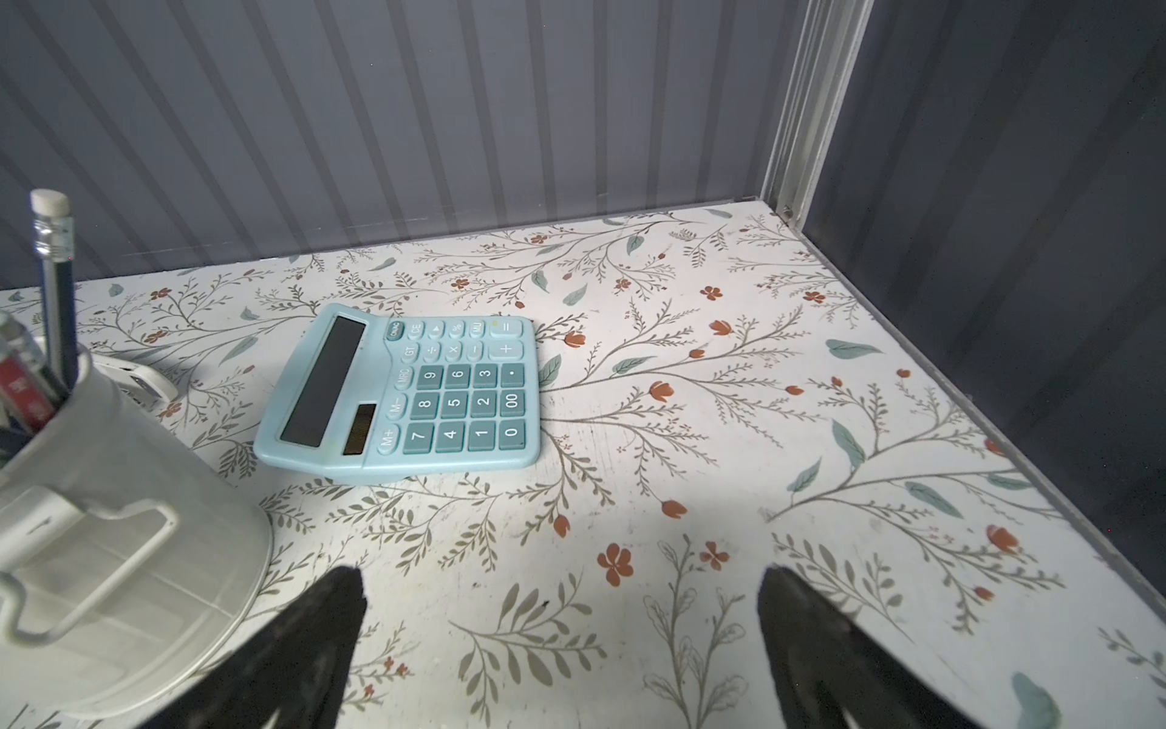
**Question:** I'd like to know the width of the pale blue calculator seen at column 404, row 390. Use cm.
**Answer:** It measures about 14.8 cm.

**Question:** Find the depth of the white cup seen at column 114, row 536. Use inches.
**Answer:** The white cup seen at column 114, row 536 sits about 5.2 in away.

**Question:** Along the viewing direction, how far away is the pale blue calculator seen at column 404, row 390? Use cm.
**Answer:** The camera is 24.8 cm from the pale blue calculator seen at column 404, row 390.

